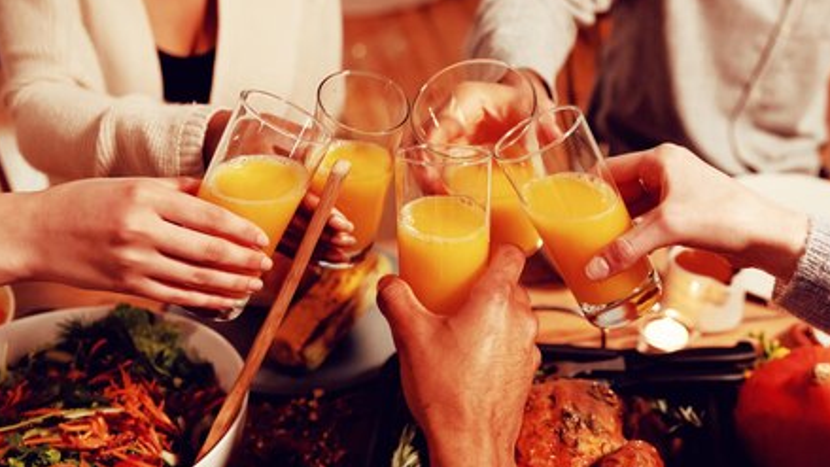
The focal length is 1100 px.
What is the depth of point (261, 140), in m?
0.847
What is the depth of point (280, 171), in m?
0.858
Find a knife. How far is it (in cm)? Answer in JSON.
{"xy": [653, 363], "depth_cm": 92.3}
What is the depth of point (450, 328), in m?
0.740
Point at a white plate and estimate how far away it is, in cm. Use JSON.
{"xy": [823, 208], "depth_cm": 121.3}
